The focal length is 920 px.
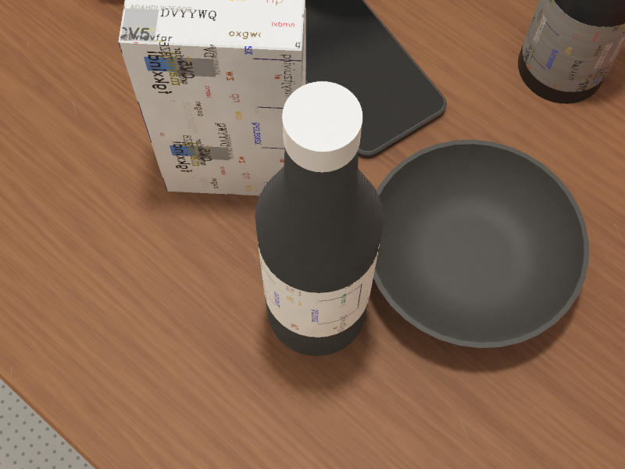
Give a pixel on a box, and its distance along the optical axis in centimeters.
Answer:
(215, 87), 46.8 centimeters

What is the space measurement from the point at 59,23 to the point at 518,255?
1.139 feet

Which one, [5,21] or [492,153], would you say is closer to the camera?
[492,153]

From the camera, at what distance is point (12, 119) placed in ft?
1.993

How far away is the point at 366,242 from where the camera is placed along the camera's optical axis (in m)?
0.417

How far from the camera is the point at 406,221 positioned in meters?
0.571

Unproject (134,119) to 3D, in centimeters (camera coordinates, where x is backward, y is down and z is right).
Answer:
(-60.8, -7.5, -11.7)

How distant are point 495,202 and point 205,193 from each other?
0.602 feet

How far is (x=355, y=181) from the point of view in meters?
0.383

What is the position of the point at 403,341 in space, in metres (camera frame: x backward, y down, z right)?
(-0.551, 0.064, 0.054)

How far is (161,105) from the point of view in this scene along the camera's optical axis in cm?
48.8

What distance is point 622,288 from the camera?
56.4cm

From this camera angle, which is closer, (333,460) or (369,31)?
(333,460)

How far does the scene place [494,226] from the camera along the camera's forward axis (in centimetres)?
57.5

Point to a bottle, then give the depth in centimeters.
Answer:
[319,224], 39.4 centimeters

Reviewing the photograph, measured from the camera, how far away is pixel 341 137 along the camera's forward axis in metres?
0.342

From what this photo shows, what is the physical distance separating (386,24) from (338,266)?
27.5cm

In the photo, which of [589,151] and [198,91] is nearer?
[198,91]
